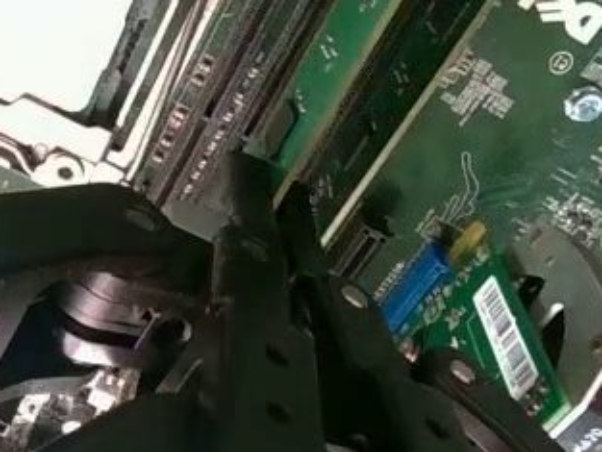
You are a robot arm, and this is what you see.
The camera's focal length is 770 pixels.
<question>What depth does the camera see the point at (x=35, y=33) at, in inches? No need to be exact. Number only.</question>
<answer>6</answer>
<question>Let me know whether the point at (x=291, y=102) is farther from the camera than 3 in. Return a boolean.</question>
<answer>true</answer>
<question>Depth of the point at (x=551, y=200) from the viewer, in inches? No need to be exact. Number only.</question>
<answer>8</answer>
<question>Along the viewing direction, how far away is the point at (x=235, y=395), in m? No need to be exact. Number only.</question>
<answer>0.08</answer>
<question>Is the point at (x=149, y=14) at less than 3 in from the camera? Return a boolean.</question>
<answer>false</answer>
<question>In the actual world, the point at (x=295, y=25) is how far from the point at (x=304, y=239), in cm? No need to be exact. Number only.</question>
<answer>5</answer>
